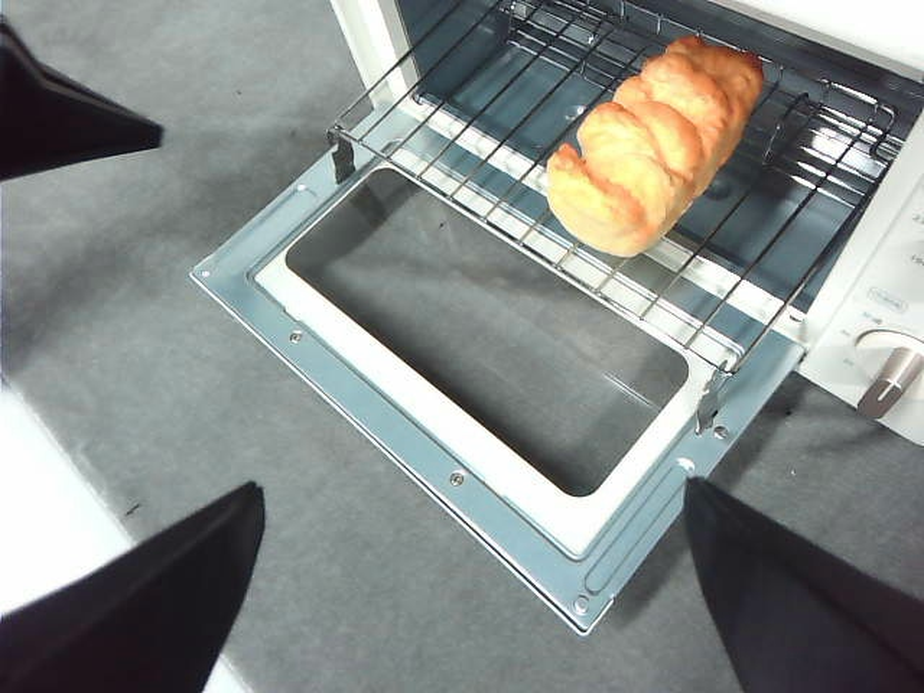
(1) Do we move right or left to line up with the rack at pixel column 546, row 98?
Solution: Right
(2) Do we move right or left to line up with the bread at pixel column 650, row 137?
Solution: Right
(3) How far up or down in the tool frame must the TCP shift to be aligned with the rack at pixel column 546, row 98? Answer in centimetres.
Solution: 6.7 centimetres up
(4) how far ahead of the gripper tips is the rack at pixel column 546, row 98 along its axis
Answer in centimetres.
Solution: 35.8 centimetres
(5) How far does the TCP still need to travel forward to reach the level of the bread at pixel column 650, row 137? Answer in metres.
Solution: 0.168 metres
